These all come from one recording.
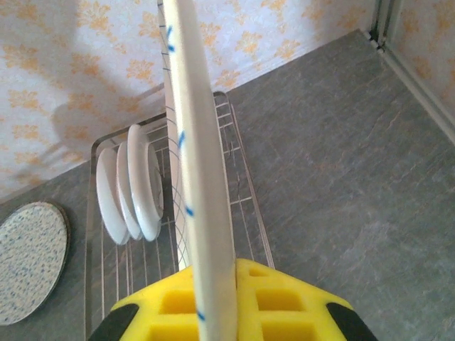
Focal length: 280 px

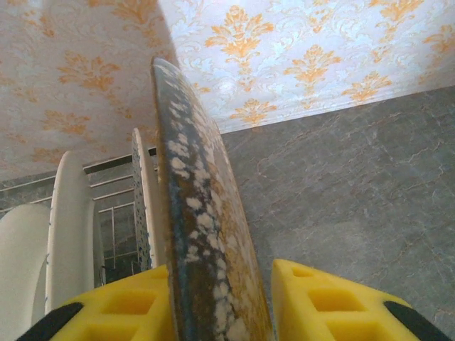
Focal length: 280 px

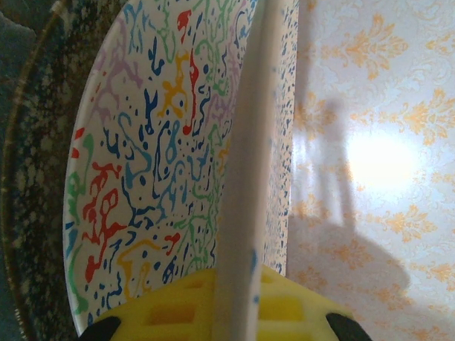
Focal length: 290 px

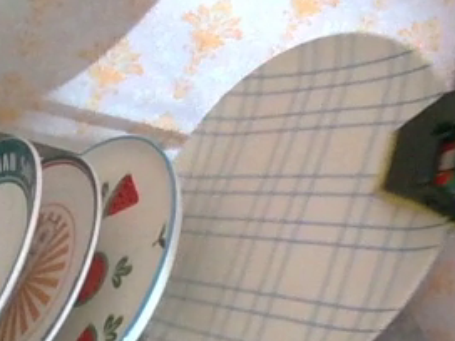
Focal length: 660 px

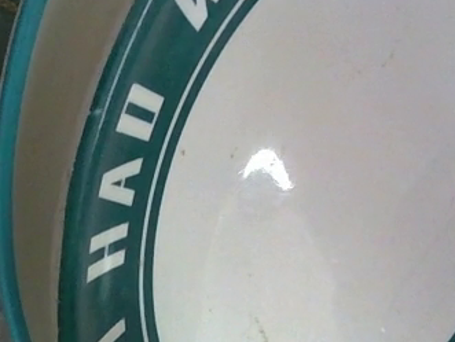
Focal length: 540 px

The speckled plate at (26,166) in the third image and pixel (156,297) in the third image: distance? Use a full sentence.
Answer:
Going straight from the speckled plate at (26,166) in the third image to pixel (156,297) in the third image covers 4.9 centimeters.
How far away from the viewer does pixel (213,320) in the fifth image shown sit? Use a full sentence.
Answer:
The distance between the lens and pixel (213,320) in the fifth image shown is 12.0 centimeters.
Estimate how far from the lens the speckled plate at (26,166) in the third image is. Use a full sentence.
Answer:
The speckled plate at (26,166) in the third image sits 7.7 centimeters from the camera.
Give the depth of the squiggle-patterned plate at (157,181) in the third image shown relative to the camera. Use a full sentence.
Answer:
The camera sees the squiggle-patterned plate at (157,181) in the third image shown at a depth of 13.2 centimeters.
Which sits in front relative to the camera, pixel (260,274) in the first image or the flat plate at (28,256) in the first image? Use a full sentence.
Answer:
When pixel (260,274) in the first image and the flat plate at (28,256) in the first image are compared by distance to the camera, the closer is pixel (260,274) in the first image.
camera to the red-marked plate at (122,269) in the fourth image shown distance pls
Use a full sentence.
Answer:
The red-marked plate at (122,269) in the fourth image shown lies at roughly 41.6 centimeters from the camera.
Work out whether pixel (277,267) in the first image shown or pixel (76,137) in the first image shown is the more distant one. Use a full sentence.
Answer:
Between pixel (277,267) in the first image shown and pixel (76,137) in the first image shown, the greater distance from the camera belongs to pixel (76,137) in the first image shown.
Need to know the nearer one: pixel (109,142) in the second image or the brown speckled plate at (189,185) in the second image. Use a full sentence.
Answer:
Weighing pixel (109,142) in the second image against the brown speckled plate at (189,185) in the second image for camera distance, the nearer is the brown speckled plate at (189,185) in the second image.
